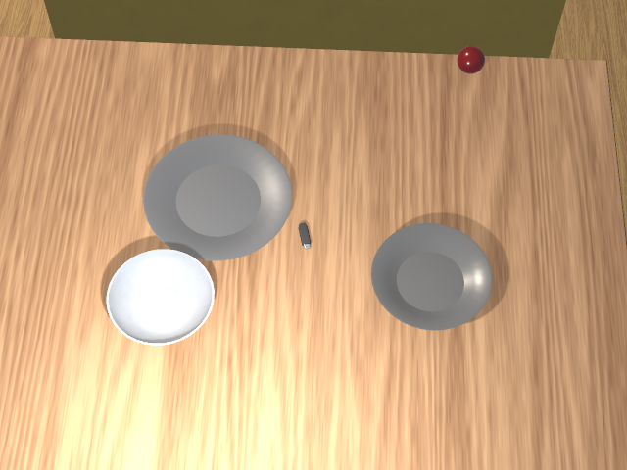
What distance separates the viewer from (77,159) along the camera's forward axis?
166.4 cm

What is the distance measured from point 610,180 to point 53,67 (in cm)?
86.5

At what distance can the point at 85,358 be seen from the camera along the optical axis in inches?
59.26

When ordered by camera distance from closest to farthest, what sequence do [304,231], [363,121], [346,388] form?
1. [346,388]
2. [304,231]
3. [363,121]

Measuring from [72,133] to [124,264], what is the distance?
0.262 meters

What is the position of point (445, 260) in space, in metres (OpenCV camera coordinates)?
(0.185, 0.036, 1.579)

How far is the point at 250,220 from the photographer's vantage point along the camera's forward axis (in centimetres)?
160.9

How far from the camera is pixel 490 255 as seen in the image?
1589 mm

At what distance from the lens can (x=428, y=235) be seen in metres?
1.588

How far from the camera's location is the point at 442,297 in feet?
5.089

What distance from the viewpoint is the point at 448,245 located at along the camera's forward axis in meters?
1.585

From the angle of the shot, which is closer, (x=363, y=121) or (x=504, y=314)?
(x=504, y=314)

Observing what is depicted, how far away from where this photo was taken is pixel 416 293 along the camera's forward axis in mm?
1554

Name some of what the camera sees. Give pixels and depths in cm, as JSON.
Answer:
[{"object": "bowl", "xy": [160, 297], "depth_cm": 154.7}, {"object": "ball", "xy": [470, 60], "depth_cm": 171.4}]

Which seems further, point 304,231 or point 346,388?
point 304,231

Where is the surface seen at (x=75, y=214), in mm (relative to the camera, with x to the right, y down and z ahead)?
(-341, -29, 1616)

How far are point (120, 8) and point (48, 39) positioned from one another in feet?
1.557

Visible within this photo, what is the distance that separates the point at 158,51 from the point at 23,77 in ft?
0.694
